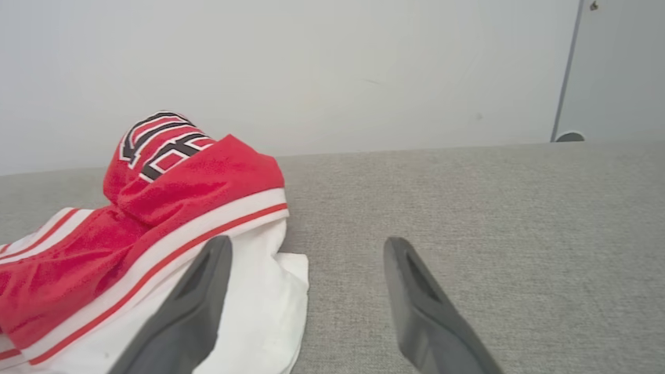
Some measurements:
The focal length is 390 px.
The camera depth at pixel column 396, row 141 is 22.6 in.
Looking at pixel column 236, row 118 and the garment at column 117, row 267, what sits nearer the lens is the garment at column 117, row 267.
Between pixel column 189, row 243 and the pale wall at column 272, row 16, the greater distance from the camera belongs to the pale wall at column 272, row 16.
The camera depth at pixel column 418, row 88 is 21.1 in.
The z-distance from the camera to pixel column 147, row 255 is 7.8 in.
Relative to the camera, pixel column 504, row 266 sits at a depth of 9.2 in.
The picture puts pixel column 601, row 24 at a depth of 20.5 in.
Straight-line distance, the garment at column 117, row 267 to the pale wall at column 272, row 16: 15.7 in.
